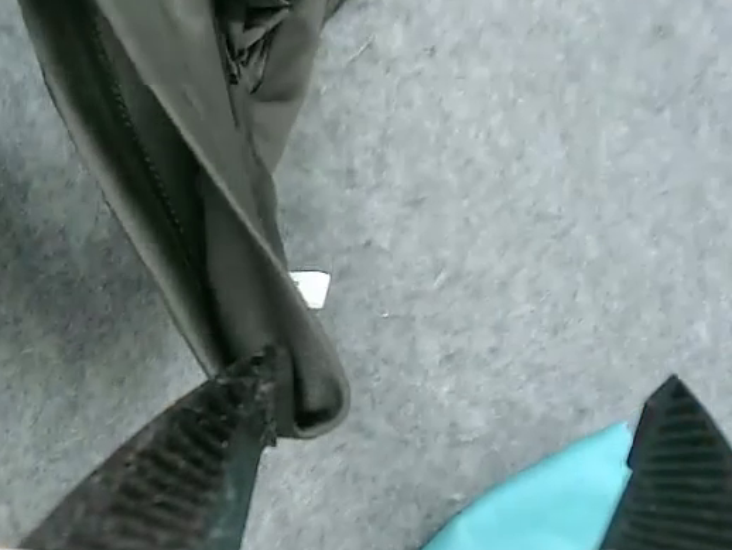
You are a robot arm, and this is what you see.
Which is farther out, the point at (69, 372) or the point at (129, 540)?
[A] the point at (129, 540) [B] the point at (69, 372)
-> B
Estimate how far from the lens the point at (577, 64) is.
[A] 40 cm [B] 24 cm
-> A
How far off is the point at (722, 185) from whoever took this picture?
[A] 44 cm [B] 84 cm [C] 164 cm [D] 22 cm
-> A
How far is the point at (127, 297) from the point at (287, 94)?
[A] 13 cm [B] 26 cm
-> A
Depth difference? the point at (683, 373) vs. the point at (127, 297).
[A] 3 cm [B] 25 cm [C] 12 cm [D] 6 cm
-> C
